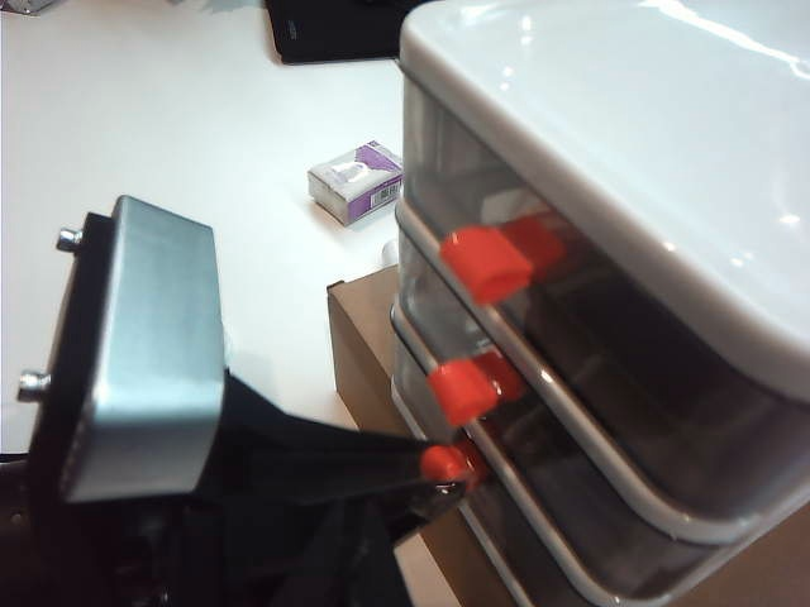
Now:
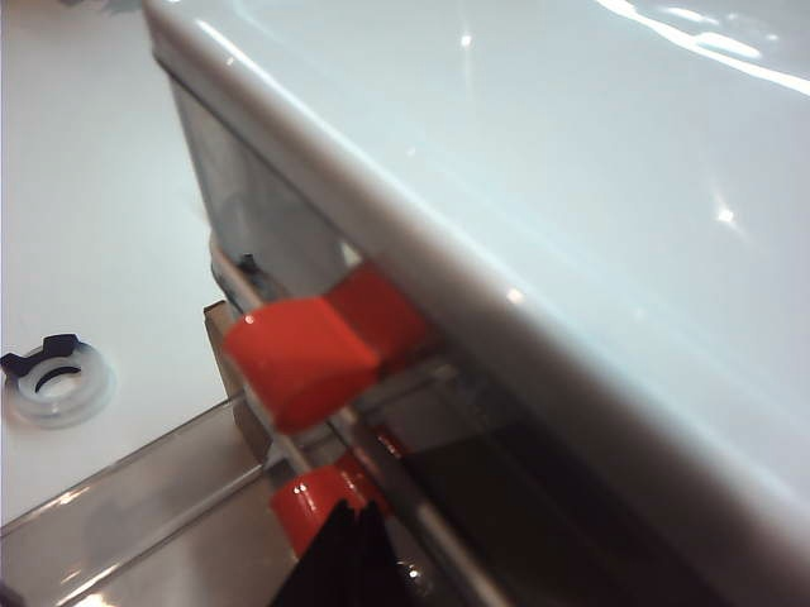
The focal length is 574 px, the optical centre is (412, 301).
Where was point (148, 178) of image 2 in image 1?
[252, 170]
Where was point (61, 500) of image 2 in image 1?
hidden
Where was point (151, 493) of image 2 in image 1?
hidden
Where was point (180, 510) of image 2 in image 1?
hidden
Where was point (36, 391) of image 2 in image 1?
hidden
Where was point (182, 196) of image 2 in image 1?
[282, 187]
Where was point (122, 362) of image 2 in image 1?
[237, 329]
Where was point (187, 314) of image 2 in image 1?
[291, 291]
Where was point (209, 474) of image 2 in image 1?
hidden
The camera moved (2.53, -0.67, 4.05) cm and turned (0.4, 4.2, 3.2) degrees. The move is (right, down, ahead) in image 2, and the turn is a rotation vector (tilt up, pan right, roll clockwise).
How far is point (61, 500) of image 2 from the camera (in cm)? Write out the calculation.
In image 1: hidden, so can't triangulate
Depth by eye ≈ 28.2 cm
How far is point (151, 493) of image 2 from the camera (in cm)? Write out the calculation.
In image 1: hidden, so can't triangulate
Depth by eye ≈ 28.6 cm
